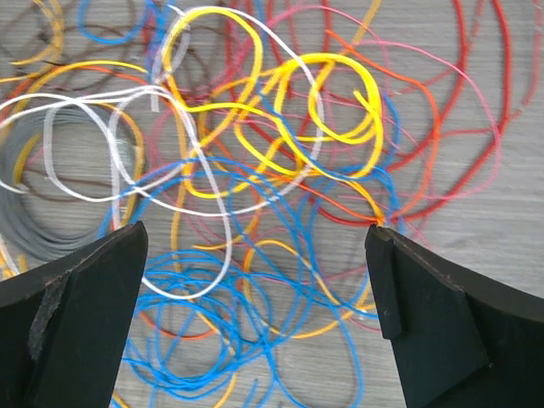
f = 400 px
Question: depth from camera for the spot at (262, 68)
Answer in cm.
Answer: roughly 29.0 cm

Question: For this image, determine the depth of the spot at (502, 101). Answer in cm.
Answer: roughly 27.4 cm

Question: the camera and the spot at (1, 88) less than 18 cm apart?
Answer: no

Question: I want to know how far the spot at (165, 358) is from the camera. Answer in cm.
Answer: roughly 28.2 cm

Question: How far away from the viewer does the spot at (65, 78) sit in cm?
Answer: roughly 30.3 cm

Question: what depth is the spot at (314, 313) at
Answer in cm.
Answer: roughly 27.7 cm

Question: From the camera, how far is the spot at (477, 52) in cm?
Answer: roughly 27.8 cm

